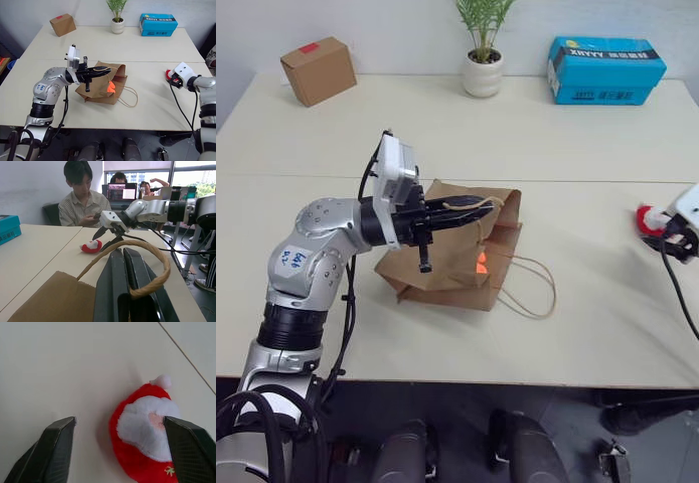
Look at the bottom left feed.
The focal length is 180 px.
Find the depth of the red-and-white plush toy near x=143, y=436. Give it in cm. About 11.5cm.
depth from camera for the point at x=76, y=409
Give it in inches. About 5.1in.
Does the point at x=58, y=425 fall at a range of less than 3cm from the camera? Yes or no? No.
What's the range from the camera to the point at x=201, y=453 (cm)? About 6.3cm.
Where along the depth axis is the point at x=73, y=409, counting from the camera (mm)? About 128mm.
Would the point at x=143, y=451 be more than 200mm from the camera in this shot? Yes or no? No.
